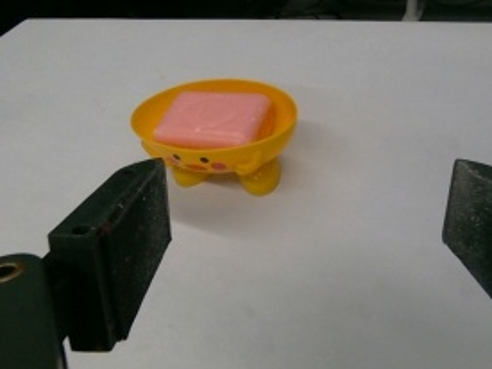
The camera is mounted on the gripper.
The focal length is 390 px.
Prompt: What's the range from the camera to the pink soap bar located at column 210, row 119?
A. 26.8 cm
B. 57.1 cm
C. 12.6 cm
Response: A

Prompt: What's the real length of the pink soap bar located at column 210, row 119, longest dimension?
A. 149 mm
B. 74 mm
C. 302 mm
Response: B

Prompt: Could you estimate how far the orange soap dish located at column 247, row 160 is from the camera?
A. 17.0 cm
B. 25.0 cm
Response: B

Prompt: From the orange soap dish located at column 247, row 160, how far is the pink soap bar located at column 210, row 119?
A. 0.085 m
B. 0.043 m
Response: B

